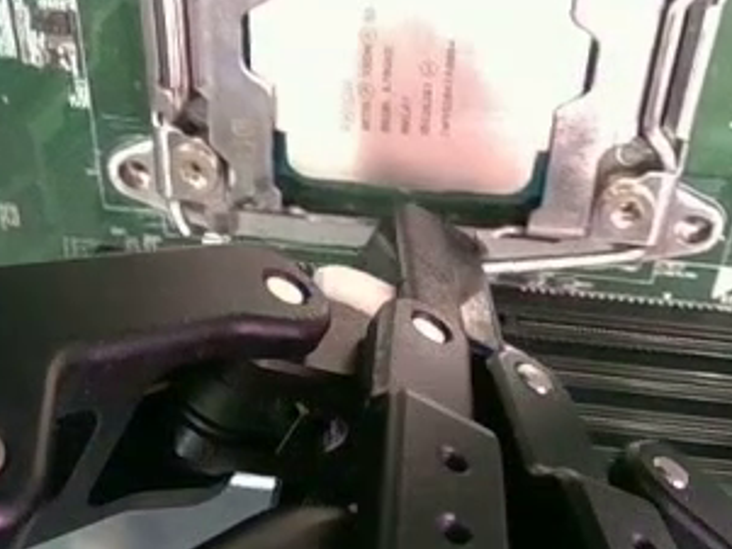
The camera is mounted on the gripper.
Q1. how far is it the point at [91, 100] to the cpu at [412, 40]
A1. 2.2 inches

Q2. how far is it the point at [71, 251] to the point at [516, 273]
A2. 3.2 inches

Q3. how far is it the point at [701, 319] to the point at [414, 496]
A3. 4.1 inches

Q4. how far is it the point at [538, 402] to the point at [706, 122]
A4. 2.3 inches

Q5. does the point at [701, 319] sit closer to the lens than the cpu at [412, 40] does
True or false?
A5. False

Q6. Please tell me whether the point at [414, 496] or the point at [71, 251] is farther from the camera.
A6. The point at [71, 251]

